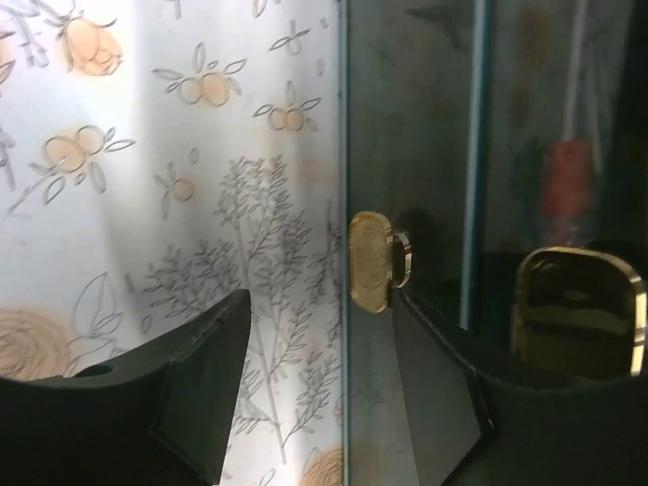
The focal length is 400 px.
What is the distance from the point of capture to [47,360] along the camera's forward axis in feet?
0.484

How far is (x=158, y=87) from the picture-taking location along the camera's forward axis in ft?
0.496

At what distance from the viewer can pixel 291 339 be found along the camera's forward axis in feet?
0.643

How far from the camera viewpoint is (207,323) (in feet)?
0.347

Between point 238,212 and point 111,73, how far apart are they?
6.9 centimetres

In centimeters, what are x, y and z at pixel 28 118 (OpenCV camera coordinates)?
(-10.1, -4.4, 13.4)

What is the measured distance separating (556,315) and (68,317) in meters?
0.164

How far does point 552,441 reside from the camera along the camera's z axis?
0.166ft

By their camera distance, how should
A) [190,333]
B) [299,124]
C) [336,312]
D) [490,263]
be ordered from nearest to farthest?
[190,333]
[490,263]
[299,124]
[336,312]

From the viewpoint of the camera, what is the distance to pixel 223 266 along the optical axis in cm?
17.4

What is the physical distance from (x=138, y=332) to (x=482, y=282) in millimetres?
133

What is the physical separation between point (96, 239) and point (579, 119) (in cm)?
16.3

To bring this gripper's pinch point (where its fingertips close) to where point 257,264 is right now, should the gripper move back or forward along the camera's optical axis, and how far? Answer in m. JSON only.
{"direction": "forward", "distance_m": 0.033}

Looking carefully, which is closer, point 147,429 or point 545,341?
point 147,429

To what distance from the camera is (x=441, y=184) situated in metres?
0.141

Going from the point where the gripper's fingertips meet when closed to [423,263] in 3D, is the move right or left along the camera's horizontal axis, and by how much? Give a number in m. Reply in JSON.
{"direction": "right", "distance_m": 0.039}

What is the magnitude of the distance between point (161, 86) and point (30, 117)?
0.148 feet

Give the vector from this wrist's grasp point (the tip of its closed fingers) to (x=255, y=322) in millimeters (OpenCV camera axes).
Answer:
(-31, 16, 37)

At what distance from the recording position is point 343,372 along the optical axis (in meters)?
0.215

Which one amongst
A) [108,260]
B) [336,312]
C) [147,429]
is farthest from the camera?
[336,312]

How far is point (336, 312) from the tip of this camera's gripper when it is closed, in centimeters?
6.0

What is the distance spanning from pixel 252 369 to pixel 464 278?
10.9cm

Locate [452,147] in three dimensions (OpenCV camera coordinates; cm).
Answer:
(4.4, -3.4, 13.6)

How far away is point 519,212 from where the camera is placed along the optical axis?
0.387ft

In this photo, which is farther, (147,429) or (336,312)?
(336,312)

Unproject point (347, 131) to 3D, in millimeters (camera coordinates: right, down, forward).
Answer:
(11, -56, 191)

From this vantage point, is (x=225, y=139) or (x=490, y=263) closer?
(x=490, y=263)
